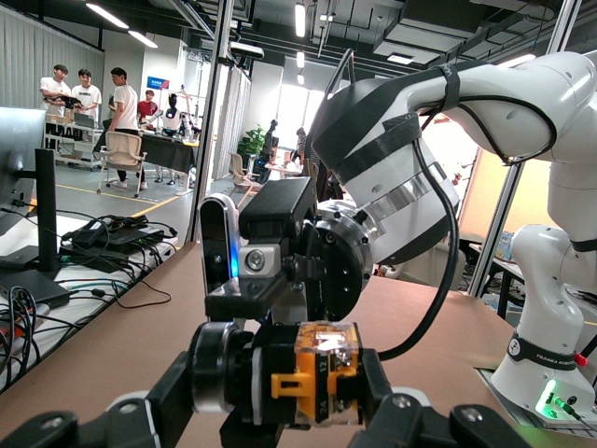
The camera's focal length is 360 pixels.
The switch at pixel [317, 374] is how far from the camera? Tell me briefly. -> 5.1 inches or so.
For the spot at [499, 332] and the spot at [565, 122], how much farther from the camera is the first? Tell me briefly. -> 36.2 inches, approximately.
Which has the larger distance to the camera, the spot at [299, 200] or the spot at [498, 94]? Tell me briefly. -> That would be the spot at [498, 94].
